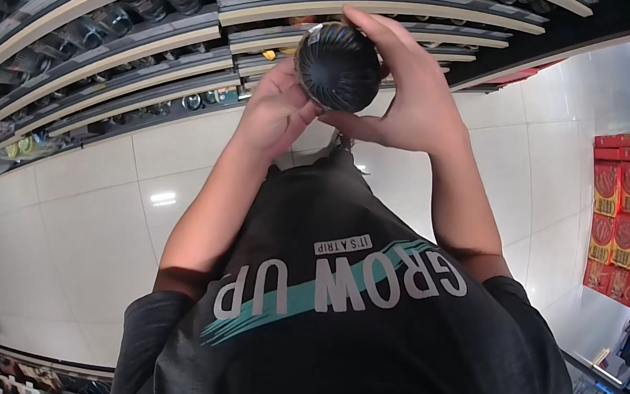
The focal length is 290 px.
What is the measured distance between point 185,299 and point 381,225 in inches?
8.69

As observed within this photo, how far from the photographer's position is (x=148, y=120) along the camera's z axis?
3.683 feet

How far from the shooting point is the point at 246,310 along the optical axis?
206 millimetres

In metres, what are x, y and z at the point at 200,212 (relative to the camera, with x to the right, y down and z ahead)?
(-0.140, 0.020, 0.343)

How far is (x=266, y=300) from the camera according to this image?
0.702 feet

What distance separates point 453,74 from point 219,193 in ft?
3.874

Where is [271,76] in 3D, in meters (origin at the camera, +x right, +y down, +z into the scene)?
(-0.046, -0.130, 0.296)

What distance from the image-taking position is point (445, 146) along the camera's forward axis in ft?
0.837

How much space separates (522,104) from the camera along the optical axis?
153.0 cm

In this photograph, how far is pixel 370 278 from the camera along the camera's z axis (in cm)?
24.3

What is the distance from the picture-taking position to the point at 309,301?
0.718 ft

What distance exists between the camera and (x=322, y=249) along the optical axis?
0.275m

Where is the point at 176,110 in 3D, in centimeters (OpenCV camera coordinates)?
(-60.2, -37.4, 114.0)

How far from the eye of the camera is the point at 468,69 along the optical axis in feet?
3.331
